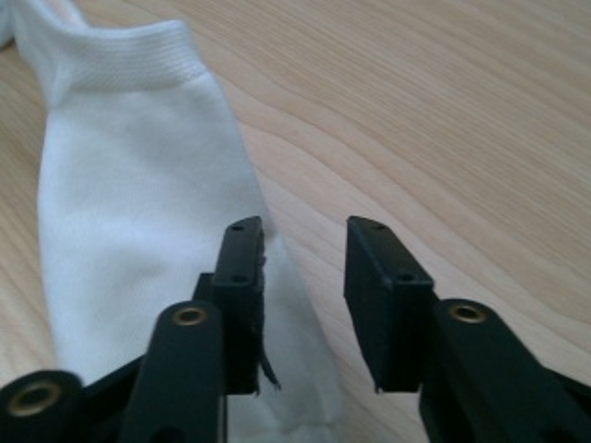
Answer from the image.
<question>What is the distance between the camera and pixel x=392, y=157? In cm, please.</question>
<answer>16.2cm.</answer>
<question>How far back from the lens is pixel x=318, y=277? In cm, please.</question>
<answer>13.2cm.</answer>
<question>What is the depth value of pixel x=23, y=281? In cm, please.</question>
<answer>12.1cm.</answer>
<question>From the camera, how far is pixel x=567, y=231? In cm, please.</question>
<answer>15.4cm.</answer>
